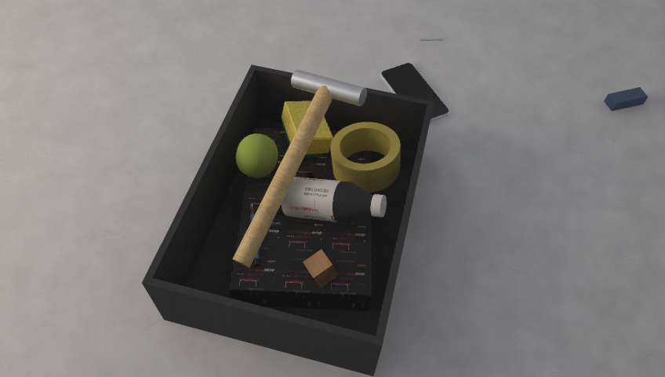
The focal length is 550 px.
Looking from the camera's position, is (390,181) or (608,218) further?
(608,218)

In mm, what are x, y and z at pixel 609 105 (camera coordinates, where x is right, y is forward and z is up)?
(512, 1019, 153)

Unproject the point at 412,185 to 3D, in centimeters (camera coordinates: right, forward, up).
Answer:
(11.2, 76.5, 0.4)

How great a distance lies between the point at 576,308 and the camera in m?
0.795

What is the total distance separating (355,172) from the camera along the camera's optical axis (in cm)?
78.6

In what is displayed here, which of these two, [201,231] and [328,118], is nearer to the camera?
[201,231]

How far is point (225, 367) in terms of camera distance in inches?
28.94

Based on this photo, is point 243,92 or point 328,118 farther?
point 328,118

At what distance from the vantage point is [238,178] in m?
0.909

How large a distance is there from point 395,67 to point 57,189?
635 mm

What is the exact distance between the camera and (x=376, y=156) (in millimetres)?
942

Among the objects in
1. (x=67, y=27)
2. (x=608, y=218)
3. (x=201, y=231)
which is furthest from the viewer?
(x=67, y=27)

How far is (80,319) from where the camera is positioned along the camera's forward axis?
0.769 meters

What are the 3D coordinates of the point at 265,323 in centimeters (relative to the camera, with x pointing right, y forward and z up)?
(-8.2, 67.5, -16.5)

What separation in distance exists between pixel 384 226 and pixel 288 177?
198 millimetres

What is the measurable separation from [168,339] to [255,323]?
150mm

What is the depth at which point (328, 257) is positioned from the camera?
0.769 meters

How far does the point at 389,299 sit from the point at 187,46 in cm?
69.4

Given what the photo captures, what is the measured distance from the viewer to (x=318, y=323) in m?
0.649

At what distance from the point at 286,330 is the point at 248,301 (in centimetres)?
11.3

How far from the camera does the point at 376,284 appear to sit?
2.644 ft

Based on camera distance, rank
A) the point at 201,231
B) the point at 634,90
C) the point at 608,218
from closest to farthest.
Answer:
the point at 201,231, the point at 608,218, the point at 634,90

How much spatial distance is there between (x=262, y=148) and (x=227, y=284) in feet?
0.667
